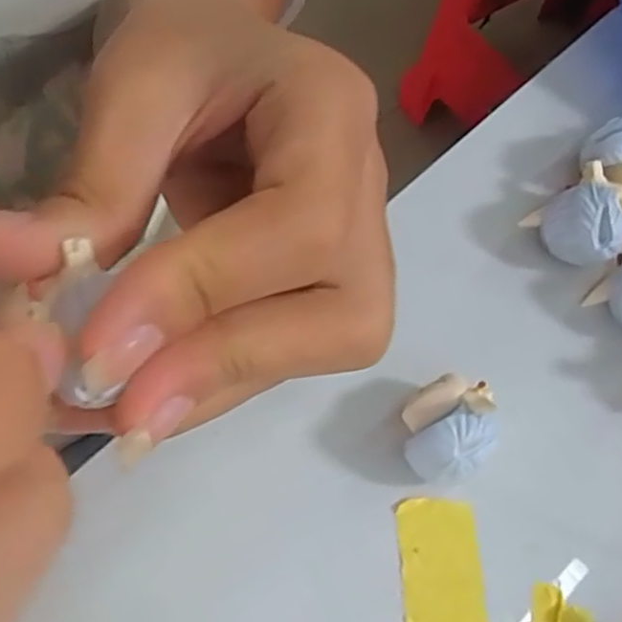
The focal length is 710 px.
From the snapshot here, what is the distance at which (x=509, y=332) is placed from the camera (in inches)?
8.25

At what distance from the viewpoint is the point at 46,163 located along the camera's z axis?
0.858 feet

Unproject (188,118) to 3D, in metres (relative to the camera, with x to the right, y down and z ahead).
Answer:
(-0.025, -0.039, 0.144)

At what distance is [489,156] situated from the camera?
0.769 ft

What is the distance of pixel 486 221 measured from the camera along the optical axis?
8.78 inches

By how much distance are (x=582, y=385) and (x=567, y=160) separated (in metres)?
0.076

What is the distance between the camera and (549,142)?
236mm

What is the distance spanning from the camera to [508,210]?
0.223 metres

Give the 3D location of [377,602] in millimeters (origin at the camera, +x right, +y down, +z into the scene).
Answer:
(16, 72, 175)

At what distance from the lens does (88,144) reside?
0.450 feet

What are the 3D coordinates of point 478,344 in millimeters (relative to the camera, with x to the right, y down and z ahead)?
(49, 10, 209)

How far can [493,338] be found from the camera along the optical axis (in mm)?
209

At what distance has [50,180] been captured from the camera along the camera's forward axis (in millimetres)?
263
